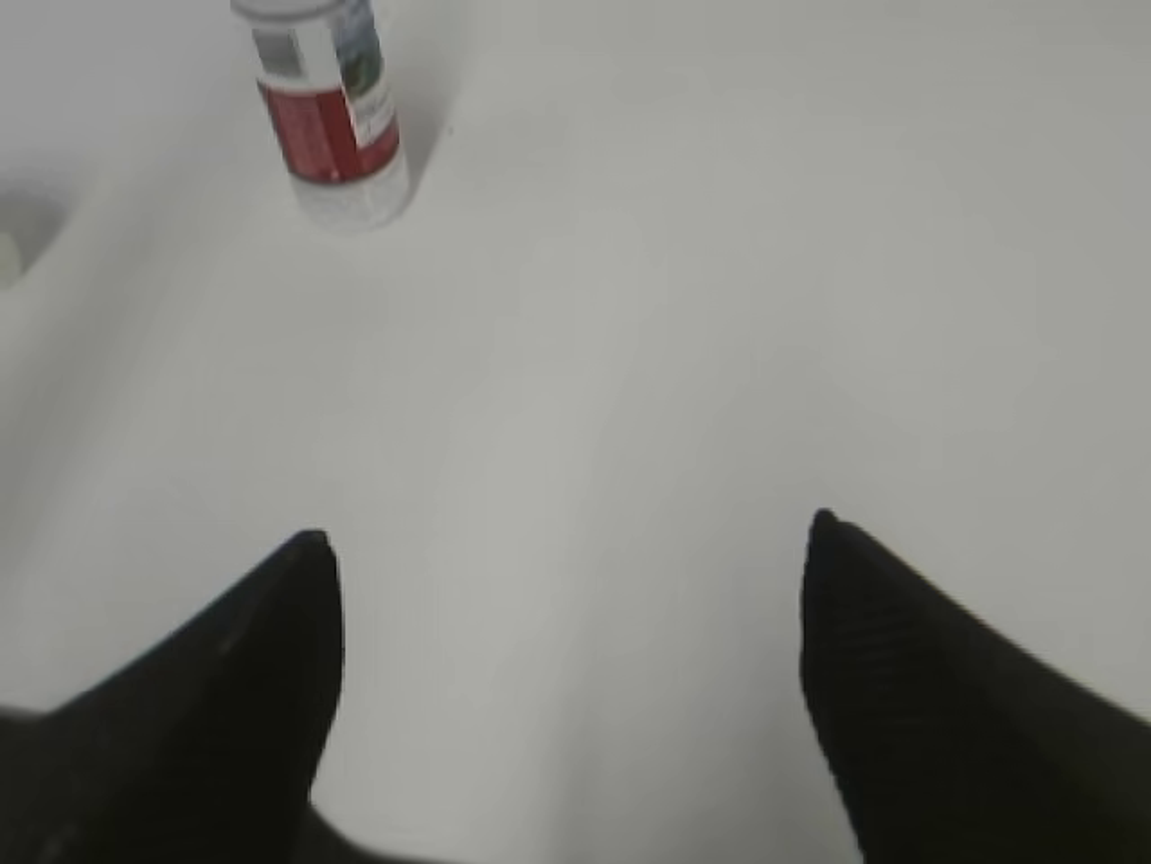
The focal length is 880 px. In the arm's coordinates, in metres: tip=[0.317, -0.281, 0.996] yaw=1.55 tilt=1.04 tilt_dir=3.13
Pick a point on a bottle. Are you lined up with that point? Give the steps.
Bottle: at (326, 107)
Spot straight below the gripper: (573, 854)
Offset right in the picture ≈ -0.112 m
Offset up in the picture ≈ 0.309 m
Picture right, in the arm's axes = (cos(yaw), sin(yaw)) = (cos(1.55), sin(1.55)) = (0.021, 1.000)
Picture up, in the arm's axes = (-sin(yaw), cos(yaw)) = (-1.000, 0.021)
Move = offset right × picture right + offset up × picture up = -0.112 × (0.021, 1.000) + 0.309 × (-1.000, 0.021) = (-0.311, -0.106) m
Target = tip + move = (0.317, -0.281) + (-0.311, -0.106) = (0.006, -0.387) m
Length of the move = √((-0.311)² + (-0.106)²) = 0.329 m
Lined up (within 0.02 m)? 0.329 ≥ 0.02, so no
